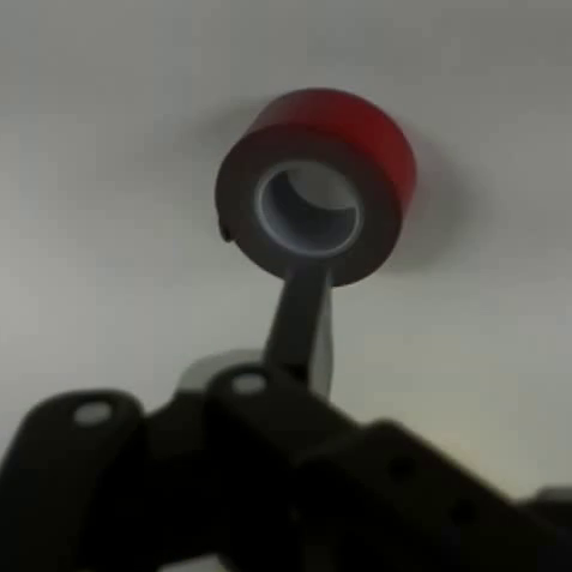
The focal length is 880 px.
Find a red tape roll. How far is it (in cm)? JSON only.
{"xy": [336, 158], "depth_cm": 23.3}
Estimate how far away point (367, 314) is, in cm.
28.7
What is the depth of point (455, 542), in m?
0.081
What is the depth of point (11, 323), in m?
0.314
